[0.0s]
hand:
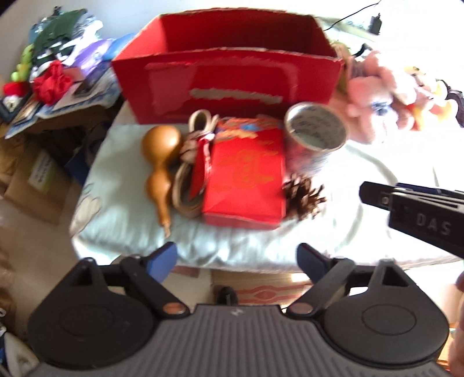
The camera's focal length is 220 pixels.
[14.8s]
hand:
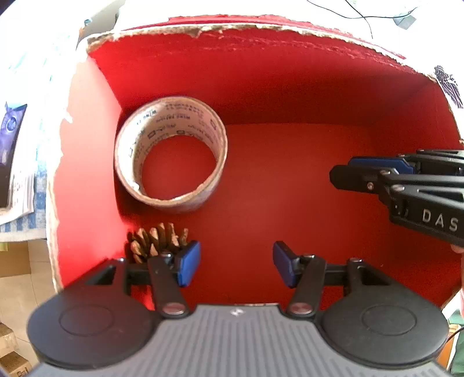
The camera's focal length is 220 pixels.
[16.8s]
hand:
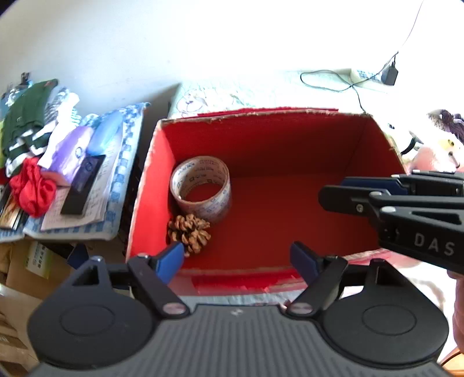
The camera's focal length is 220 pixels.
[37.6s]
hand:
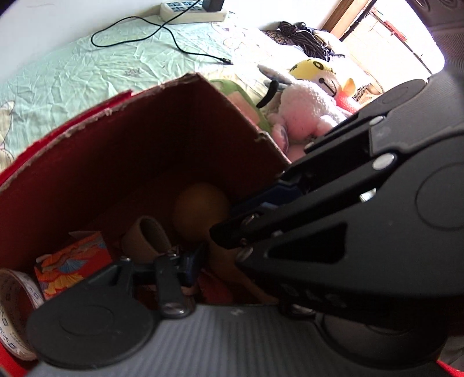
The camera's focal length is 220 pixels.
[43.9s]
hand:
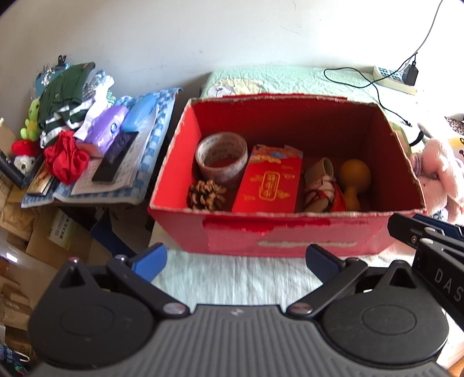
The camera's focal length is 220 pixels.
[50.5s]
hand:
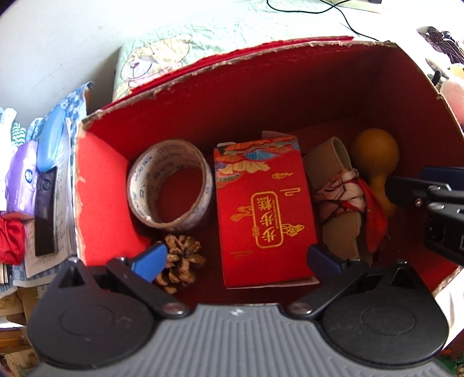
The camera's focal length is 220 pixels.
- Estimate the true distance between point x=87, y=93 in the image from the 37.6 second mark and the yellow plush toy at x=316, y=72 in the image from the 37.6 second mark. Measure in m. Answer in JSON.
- {"result_m": 0.366}
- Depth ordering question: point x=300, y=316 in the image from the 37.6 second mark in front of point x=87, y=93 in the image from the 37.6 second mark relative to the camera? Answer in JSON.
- {"result": true}
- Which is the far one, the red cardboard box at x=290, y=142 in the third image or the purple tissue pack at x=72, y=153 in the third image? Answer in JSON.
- {"result": "purple tissue pack"}
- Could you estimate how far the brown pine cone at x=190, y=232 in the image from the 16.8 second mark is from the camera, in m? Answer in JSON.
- {"result_m": 0.287}
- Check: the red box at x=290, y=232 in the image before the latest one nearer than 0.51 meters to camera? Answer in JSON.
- {"result": true}
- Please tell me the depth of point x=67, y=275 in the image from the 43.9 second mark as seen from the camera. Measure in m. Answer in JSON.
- {"result_m": 0.066}
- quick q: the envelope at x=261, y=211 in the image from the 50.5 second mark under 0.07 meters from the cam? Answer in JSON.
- {"result": false}
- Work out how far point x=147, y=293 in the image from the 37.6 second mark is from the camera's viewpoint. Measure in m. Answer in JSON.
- {"result_m": 0.164}
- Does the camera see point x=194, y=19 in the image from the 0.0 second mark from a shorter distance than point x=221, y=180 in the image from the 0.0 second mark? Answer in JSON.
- {"result": false}
